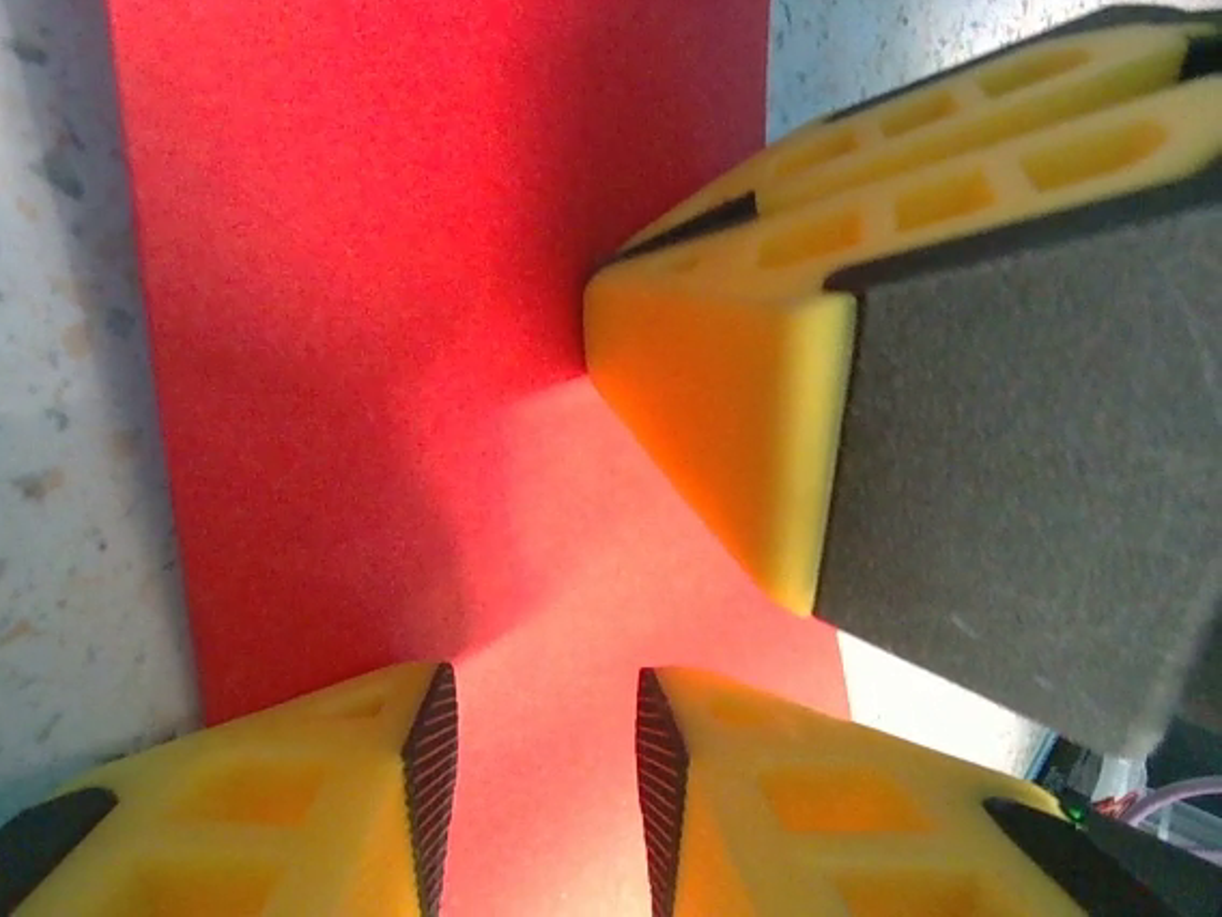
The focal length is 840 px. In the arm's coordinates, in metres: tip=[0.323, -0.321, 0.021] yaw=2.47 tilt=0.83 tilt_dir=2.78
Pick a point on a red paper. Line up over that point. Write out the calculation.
Red paper: pixel (405, 207)
Where the gripper would land: (485, 672)
Offset right in the picture ~ -0.010 m
Offset up in the picture ~ 0.054 m
Picture right, in the arm's axes = (cos(yaw), sin(yaw)) = (cos(2.47), sin(2.47)) = (-0.783, 0.622)
Picture up, in the arm's axes = (-sin(yaw), cos(yaw)) = (-0.622, -0.783)
Move = offset right * picture right + offset up * picture up = -0.010 * (-0.783, 0.622) + 0.054 * (-0.622, -0.783) = (-0.026, -0.049) m
Goal = tip + move = (0.323, -0.321) + (-0.026, -0.049) = (0.297, -0.370) m
Length of the move = sqrt((-0.026)**2 + (-0.049)**2) = 0.055 m
Lined up before moving (within 0.02 m)? 0.055 >= 0.02, so no
